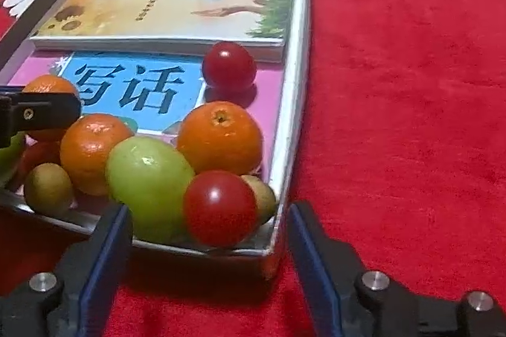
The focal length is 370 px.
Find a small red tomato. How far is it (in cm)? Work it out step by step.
Location: (219, 207)
Endpoints: (220, 170), (220, 248)
Size in the image = 248 - 170 = 78 px
Real size ≈ 2.9 cm
Depth = focal length · real size / size in the image = 370 · 2.9 / 78 = 13.8 cm
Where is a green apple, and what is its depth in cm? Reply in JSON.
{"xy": [149, 187], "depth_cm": 14.3}
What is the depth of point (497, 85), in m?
0.188
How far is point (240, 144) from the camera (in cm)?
16.1
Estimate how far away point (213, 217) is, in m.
0.129
